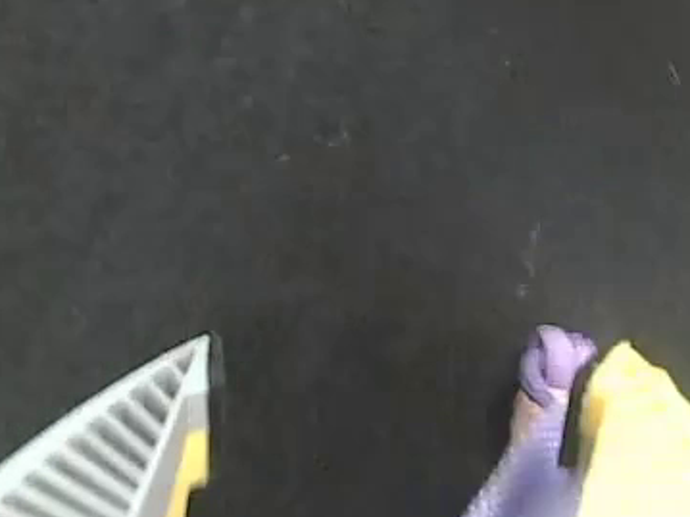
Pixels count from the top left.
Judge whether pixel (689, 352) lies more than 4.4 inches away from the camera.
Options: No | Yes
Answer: Yes
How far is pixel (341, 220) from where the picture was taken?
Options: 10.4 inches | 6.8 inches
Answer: 6.8 inches
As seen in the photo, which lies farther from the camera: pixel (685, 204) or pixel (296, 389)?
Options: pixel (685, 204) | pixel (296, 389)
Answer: pixel (685, 204)
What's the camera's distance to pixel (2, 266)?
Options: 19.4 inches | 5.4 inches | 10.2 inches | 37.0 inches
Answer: 5.4 inches
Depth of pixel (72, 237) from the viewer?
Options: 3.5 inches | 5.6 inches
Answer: 5.6 inches
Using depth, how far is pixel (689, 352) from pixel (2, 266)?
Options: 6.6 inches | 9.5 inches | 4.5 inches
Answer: 6.6 inches
